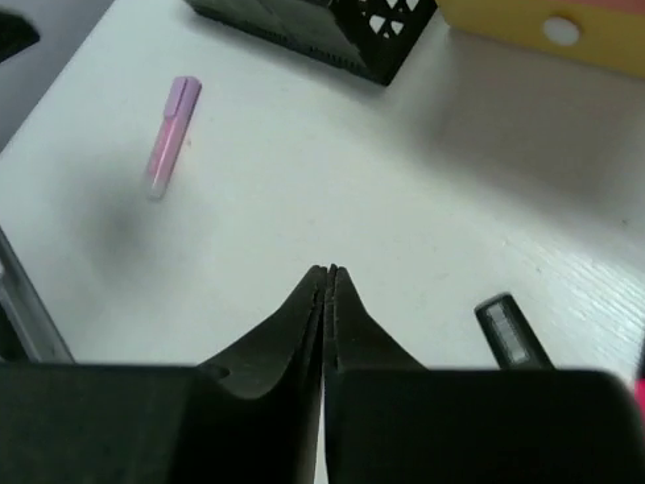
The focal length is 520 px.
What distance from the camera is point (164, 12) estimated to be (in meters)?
0.544

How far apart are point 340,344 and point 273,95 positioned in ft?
1.233

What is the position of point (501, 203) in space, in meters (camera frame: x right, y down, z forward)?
(0.112, -0.024, 0.317)

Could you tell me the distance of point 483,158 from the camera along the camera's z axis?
0.330 meters

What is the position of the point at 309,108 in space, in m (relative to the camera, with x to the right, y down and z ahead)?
(-0.010, -0.107, 0.413)

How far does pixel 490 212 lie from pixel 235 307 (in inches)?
7.80

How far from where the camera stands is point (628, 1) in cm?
15.4

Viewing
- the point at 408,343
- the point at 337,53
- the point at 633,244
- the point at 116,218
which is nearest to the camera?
the point at 633,244

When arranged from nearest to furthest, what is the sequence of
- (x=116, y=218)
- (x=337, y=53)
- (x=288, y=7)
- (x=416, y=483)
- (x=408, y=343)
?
(x=416, y=483), (x=408, y=343), (x=288, y=7), (x=337, y=53), (x=116, y=218)

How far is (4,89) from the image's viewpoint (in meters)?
0.620

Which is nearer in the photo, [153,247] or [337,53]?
[337,53]

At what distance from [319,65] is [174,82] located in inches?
5.73

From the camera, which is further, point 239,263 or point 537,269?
point 239,263

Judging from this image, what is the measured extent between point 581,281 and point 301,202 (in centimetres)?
20.1

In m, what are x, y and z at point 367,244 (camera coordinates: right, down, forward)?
(0.031, 0.002, 0.355)

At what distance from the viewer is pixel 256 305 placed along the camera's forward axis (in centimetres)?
38.5

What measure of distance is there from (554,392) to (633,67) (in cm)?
32.3

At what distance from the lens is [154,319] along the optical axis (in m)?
0.430

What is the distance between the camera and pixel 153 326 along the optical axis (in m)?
0.429

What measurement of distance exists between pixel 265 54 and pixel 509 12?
22.3 centimetres

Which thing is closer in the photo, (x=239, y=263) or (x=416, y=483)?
(x=416, y=483)

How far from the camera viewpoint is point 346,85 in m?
0.402

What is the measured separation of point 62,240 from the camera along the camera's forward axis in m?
0.517
